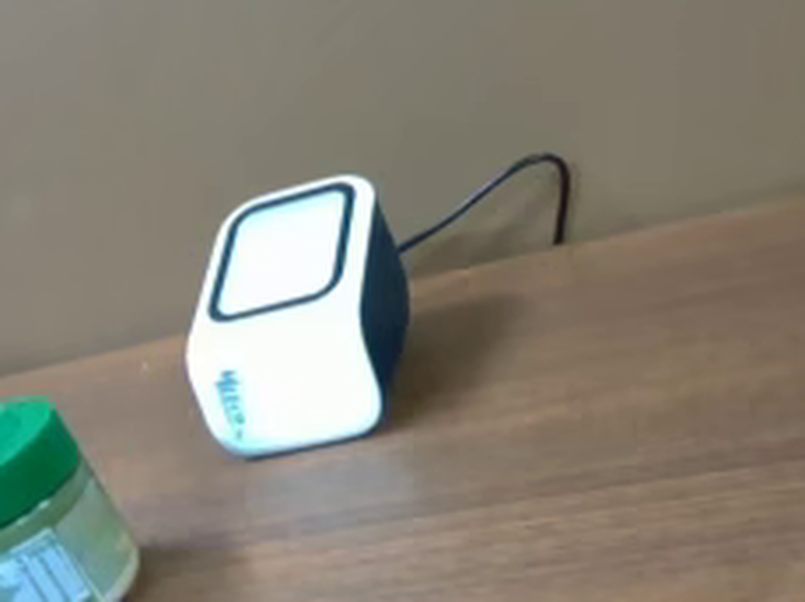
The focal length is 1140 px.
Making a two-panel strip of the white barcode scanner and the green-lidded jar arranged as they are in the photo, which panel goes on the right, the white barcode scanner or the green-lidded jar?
The white barcode scanner
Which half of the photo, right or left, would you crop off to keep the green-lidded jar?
Right
